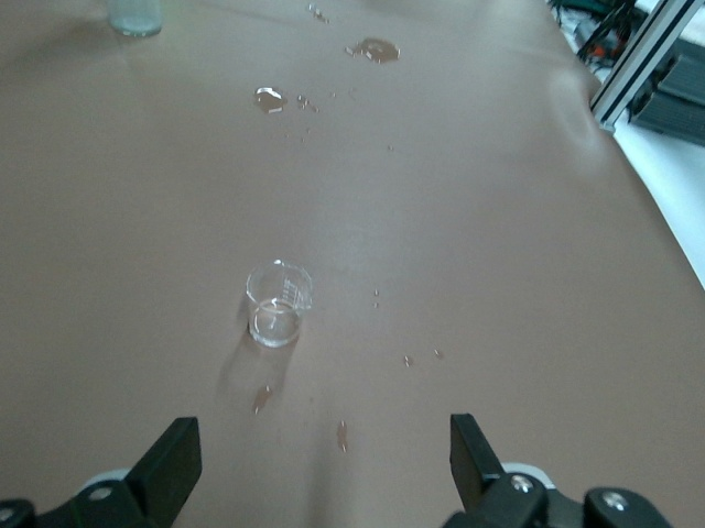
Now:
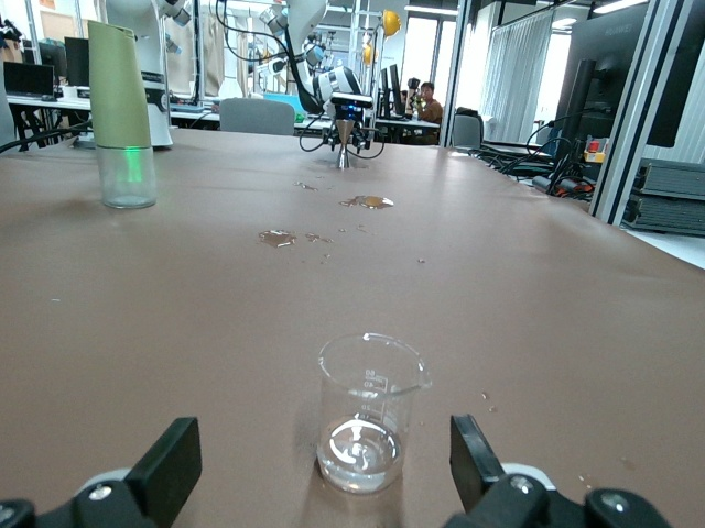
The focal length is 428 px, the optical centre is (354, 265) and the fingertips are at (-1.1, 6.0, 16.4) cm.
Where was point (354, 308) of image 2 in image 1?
[311, 205]
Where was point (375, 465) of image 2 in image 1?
[281, 333]
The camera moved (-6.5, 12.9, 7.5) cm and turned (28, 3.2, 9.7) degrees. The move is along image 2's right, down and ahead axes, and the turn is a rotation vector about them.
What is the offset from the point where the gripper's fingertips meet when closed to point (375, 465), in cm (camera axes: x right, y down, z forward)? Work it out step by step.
Match in image 1: (281, 333)
Lens distortion: small
Without the rotation = (281, 333) rotated by (-28, -3.2, -9.7) degrees = (271, 608)
Shift in y = 608 − 465 = 143 px
Pixels from centre = 608 − 265 = 343 px
Depth = (focal length × move down − pixels from centre × move ahead) / shift = (428 × 12.9 − 343 × 7.5) / 143 = (5521.2 − 2572.5) / 143 = 2948.7 / 143 = 20.6 cm
Right of the camera = (x − centre x) × depth / focal length = (375 − 354) × 20.6 / 428 = 1.0 cm
Down from the camera = (y − centre y) × depth / focal length = (465 − 265) × 20.6 / 428 = 9.6 cm
From the fingertips = (right, down, depth) − fingertips = (1.0, 9.6, 20.6) − (-1.1, 6.0, 16.4) = (2.1, 3.6, 4.2) cm
Between the fingers? no
